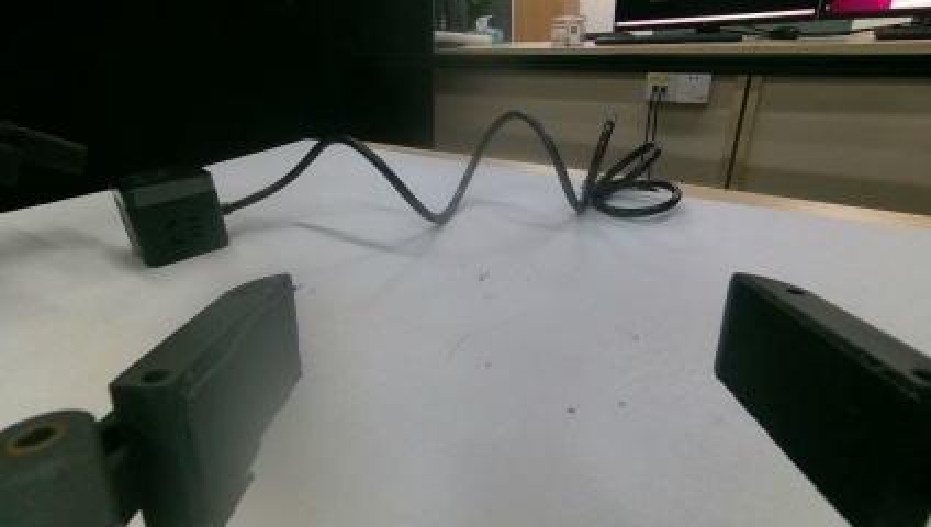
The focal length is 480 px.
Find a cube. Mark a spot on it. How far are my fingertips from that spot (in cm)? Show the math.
Where the fingertips would meet: pixel (502, 290), depth ≈ 11.2 cm
Cube: pixel (172, 216), depth ≈ 33.2 cm
Forward = object depth - fingertip depth = 33.2 - 11.2 = 22.0 cm
Right of the fingertips ≈ -21.3 cm
Down from the fingertips ≈ -3.9 cm
Distance = √(forward² + right² + down²) = √(22.0² + (-21.3)² + (-3.9)²) = 30.9 cm
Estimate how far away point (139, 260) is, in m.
0.351
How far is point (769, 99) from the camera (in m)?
1.225
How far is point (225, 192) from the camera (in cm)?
49.3
